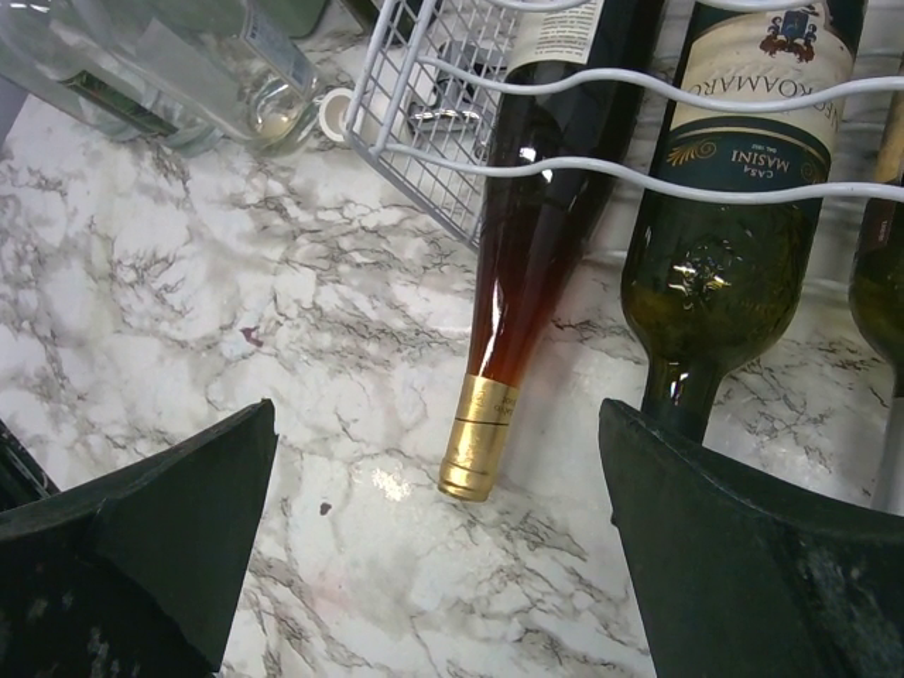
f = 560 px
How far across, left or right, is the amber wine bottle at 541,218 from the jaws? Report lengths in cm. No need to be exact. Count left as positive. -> -5
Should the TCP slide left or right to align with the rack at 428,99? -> left
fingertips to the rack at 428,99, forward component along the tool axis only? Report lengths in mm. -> 284
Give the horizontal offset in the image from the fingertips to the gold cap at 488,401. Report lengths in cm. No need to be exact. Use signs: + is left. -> -2
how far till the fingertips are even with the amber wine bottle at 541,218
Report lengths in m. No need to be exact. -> 0.14
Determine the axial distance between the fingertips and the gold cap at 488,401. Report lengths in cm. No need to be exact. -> 8
